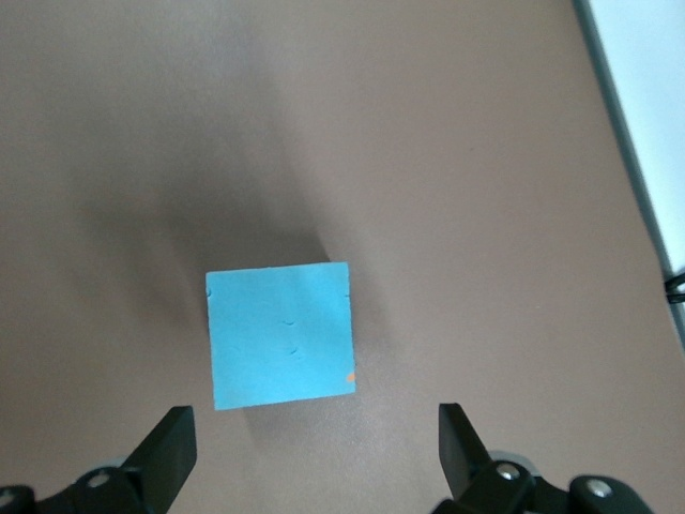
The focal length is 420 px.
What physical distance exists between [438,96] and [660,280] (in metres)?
0.193

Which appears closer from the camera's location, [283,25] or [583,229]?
[283,25]

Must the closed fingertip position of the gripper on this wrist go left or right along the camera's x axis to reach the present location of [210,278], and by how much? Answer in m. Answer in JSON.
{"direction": "left", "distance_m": 0.046}

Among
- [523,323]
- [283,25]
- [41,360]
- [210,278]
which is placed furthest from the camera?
[523,323]

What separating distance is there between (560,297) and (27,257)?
0.306 m

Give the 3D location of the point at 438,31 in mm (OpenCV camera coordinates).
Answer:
(57, -138, 249)

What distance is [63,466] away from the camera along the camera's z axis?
0.703ft

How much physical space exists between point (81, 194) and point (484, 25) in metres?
0.253

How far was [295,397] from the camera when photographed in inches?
7.03

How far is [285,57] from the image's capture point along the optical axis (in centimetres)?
23.4

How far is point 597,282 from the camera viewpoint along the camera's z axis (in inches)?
10.48

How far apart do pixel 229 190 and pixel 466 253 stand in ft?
0.470

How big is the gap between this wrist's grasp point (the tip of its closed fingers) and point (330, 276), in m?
0.055

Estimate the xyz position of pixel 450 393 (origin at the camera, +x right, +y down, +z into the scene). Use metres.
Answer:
(0.064, 0.081, 0.249)

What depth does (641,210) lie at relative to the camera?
0.893 ft

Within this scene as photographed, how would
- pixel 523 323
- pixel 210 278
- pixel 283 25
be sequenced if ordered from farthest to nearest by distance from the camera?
pixel 523 323 → pixel 283 25 → pixel 210 278

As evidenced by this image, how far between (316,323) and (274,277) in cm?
2.7

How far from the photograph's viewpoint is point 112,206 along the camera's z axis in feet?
0.718

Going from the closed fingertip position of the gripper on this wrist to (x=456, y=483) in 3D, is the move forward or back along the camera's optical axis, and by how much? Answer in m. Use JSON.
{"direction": "back", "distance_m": 0.042}

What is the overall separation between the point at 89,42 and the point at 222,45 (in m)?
0.068

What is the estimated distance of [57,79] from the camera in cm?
21.5

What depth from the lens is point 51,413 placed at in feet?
0.701

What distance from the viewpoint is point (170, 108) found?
0.735ft

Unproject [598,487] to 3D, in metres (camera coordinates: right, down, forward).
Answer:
(0.058, 0.052, 0.094)

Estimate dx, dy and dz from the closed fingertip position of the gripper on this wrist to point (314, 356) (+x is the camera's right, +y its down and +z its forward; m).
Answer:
(-0.002, -0.018, 0.016)

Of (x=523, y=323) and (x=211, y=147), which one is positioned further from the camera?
(x=523, y=323)

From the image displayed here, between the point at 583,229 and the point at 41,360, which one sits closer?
the point at 41,360
